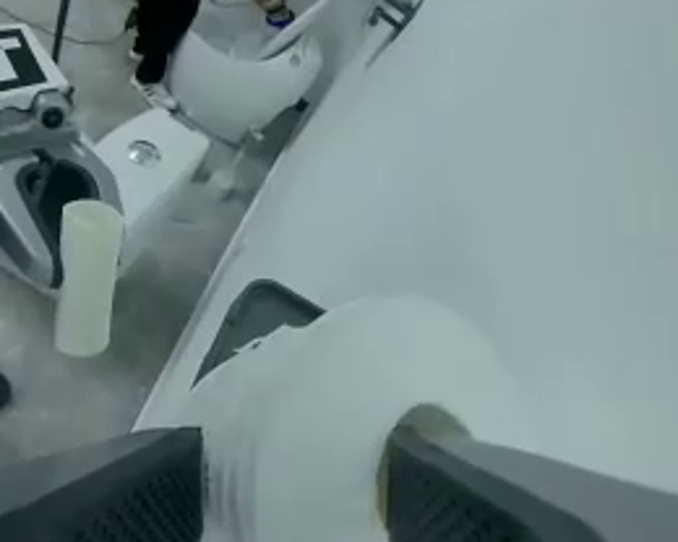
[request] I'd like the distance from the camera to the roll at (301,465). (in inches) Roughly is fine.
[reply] around 3 in
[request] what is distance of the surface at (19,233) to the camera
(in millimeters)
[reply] around 190 mm
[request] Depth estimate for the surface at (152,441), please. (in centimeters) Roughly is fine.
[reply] around 8 cm
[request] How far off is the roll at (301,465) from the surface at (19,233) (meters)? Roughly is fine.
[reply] around 0.22 m
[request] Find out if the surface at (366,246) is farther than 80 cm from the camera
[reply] nope
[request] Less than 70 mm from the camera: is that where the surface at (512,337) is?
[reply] nope
